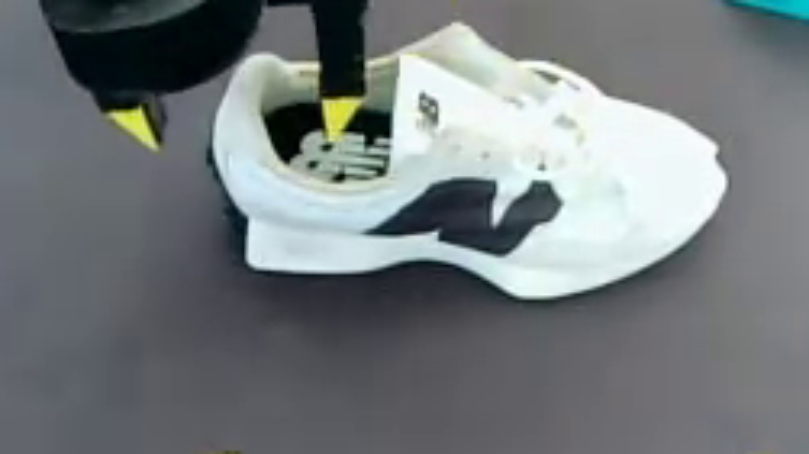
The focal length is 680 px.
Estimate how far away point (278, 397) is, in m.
0.343
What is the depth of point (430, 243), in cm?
36.4
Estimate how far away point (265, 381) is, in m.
0.345
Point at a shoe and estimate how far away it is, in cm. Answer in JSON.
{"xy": [485, 159], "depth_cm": 32.1}
